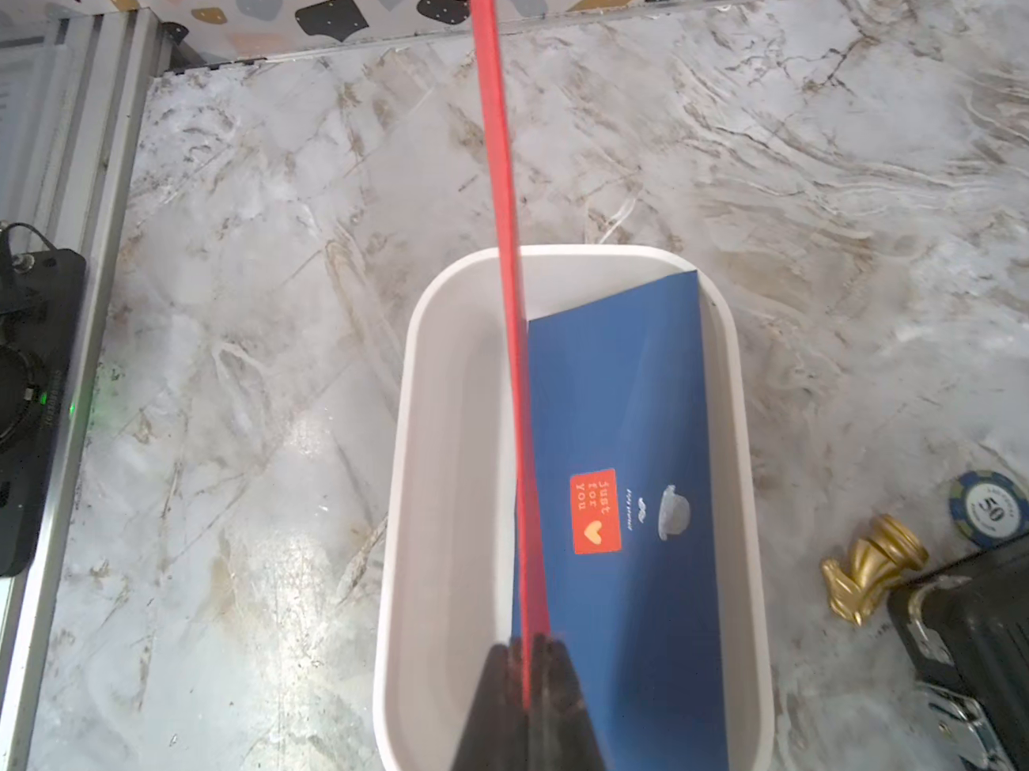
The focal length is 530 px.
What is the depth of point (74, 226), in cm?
37.9
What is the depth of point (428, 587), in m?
0.25
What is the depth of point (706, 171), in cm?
36.5
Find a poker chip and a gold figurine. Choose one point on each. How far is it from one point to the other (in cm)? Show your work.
Poker chip: at (991, 507), depth ≈ 28.8 cm
Gold figurine: at (885, 550), depth ≈ 26.9 cm
Offset in the image plane ≈ 7.2 cm
Depth offset = 28.8 - 26.9 = 1.9 cm
Total distance = √(offset in the image plane² + depth offset²) = √(7.2² + 1.9²) = 7.4 cm
